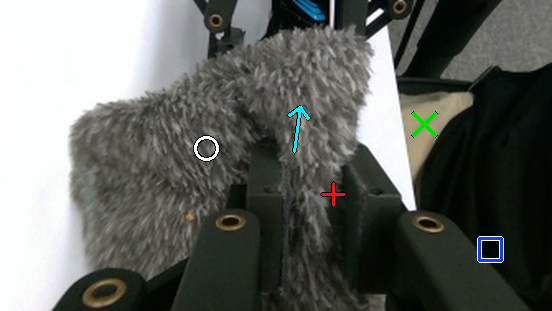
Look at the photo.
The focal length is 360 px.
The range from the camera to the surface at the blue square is 10 inches.
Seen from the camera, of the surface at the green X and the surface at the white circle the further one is the surface at the green X.
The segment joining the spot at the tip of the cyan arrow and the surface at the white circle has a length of 1 inch.
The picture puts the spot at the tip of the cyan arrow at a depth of 3 inches.
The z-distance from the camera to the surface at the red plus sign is 3 inches.
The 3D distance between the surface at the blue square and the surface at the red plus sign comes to 9 inches.
